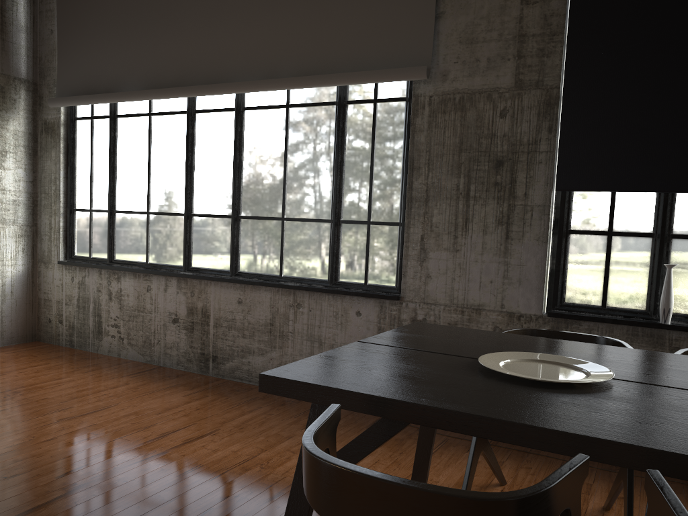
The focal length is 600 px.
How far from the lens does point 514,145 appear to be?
4.47 m

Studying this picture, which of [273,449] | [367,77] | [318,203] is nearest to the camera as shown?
[273,449]

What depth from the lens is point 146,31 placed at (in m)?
6.07

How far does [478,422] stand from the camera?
5.94 ft

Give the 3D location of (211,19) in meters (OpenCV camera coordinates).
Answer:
(-1.26, -2.46, 5.67)

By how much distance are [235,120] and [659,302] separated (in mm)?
3980

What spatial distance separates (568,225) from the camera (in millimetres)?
4406

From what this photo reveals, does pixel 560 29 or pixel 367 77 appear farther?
pixel 367 77

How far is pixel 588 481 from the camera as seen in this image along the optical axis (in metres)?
3.82

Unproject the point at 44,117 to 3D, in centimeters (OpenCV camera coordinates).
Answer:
(-348, -185, 692)

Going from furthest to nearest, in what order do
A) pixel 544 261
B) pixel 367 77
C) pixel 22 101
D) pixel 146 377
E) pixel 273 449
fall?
1. pixel 22 101
2. pixel 146 377
3. pixel 367 77
4. pixel 544 261
5. pixel 273 449

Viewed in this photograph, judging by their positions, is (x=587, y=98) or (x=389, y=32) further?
(x=389, y=32)

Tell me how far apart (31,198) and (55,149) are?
2.15ft

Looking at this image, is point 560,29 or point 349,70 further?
point 349,70

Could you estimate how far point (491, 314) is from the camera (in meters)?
4.61

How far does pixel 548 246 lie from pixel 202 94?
11.3 ft

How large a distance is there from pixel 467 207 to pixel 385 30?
5.27 feet

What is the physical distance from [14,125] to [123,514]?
17.5 ft

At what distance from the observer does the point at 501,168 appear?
14.8ft

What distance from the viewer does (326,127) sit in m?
5.31

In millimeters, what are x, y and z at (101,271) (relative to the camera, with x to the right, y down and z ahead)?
(-2695, -60, 6608)

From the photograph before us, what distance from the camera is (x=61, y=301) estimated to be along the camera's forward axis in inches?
273

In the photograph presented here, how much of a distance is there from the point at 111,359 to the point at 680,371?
5.56 meters
